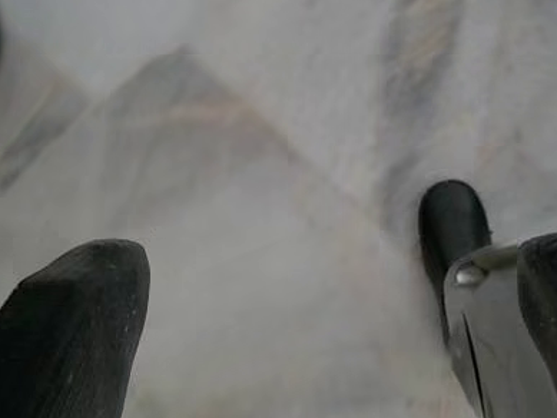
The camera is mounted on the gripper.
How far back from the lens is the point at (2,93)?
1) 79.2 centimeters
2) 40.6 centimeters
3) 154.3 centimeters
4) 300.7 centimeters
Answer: 1
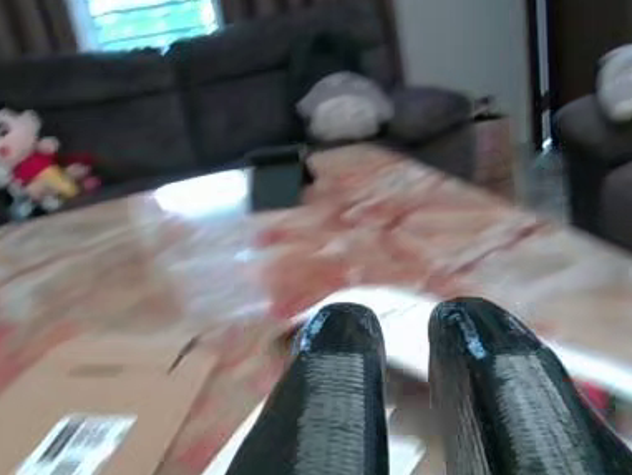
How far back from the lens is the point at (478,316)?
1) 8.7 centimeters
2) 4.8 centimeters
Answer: 1
